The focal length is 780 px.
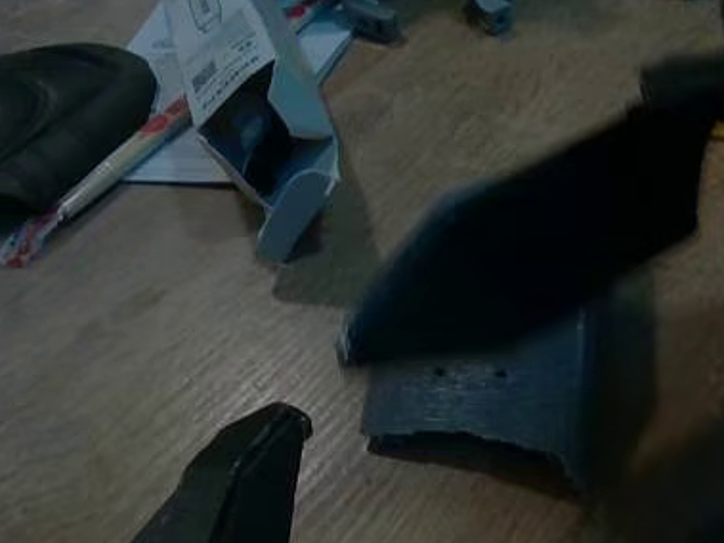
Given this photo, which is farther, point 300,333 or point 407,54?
point 407,54

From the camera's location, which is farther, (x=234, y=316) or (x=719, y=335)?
(x=234, y=316)

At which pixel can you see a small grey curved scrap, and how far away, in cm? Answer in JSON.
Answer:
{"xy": [484, 396], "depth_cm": 15.8}

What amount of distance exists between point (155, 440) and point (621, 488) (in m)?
0.099

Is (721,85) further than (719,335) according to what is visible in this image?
No

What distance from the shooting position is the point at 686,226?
15.0cm

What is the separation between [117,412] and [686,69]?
13.9cm

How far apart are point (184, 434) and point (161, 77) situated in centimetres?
18.9

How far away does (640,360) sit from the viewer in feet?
0.529

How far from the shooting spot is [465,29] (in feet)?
0.999

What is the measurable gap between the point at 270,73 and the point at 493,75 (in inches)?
3.45

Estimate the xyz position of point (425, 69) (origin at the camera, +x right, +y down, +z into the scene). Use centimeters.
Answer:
(2.3, -7.2, 28.6)

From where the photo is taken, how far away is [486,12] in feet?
0.963

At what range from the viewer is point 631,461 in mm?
144

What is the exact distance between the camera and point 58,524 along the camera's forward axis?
0.533ft

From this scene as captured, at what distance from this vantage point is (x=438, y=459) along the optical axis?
0.154 meters

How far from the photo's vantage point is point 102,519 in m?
0.161

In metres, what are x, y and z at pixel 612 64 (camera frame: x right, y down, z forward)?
(0.084, -0.070, 0.261)
